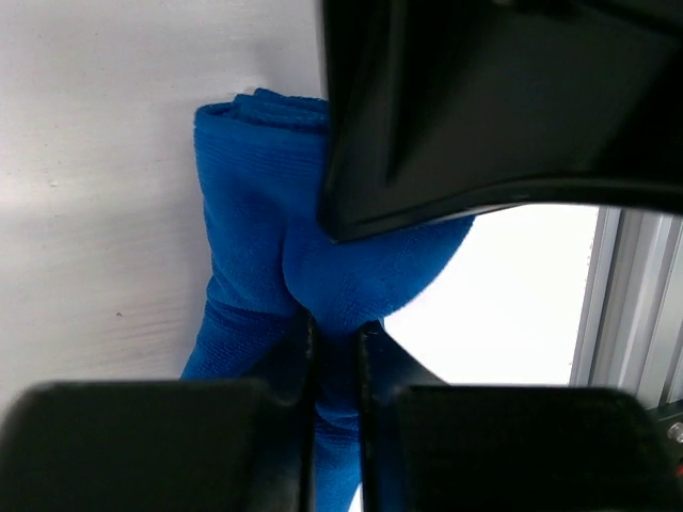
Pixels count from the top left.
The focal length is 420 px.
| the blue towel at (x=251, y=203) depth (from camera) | 11.6 cm |
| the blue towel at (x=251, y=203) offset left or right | 2.4 cm to the left |
